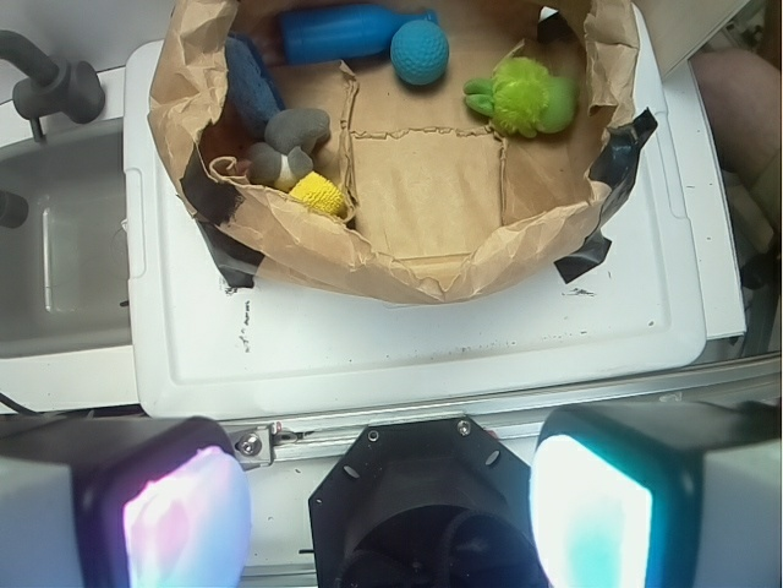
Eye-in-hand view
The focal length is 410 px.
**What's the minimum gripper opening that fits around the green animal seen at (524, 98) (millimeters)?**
65 millimeters.

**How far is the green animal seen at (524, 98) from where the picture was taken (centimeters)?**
24.7 centimeters.

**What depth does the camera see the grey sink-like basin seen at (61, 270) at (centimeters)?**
34.6 centimeters.

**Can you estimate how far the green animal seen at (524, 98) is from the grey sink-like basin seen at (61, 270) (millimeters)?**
400 millimeters.

